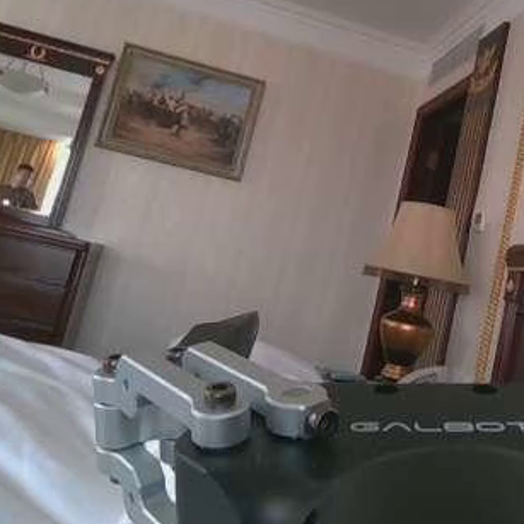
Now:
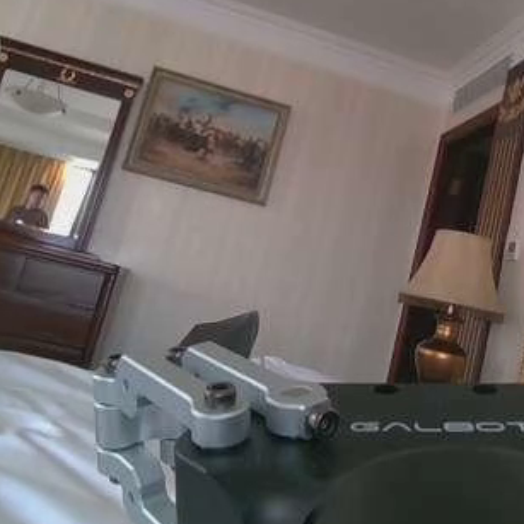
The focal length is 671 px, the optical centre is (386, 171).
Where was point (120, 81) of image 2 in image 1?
[90, 57]
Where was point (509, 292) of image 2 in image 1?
[474, 264]
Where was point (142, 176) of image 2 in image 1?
[116, 153]
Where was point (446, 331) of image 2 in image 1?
[410, 303]
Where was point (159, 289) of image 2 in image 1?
[134, 265]
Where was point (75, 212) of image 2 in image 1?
[49, 189]
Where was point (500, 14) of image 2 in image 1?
out of view
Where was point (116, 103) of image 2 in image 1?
[88, 80]
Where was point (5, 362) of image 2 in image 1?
out of view
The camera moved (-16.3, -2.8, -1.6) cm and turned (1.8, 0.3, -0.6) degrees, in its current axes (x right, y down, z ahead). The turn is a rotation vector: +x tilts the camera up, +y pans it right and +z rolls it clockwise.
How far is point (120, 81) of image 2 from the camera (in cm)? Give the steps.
In image 1: (90, 57)
Lens distortion: small
With the camera's turn undone = (90, 57) rotated by (-1.8, -0.3, 0.6) degrees = (88, 75)
Shift in x = 88 - 120 = -32 px
Pixels from centre = 88 - 386 = -298 px
Depth = (focal length * move right - pixels from centre * move ahead) / shift = (671 * (-16.3) - (-298) * (-1.6)) / (-32) = (-10937.3 - 476.8) / (-32) = -11414.1 / (-32) = 356.7 cm
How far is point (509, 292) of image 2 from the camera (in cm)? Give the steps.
In image 1: (474, 264)
Lens distortion: small
With the camera's turn undone = (474, 264) rotated by (-1.8, -0.3, 0.6) degrees = (470, 286)
Shift in x = 470 - 509 = -39 px
Pixels from centre = 470 - 386 = 84 px
Depth = (focal length * move right - pixels from centre * move ahead) / shift = (671 * (-16.3) - 84 * (-1.6)) / (-39) = (-10937.3 - (-134.4)) / (-39) = -10802.9 / (-39) = 277.0 cm
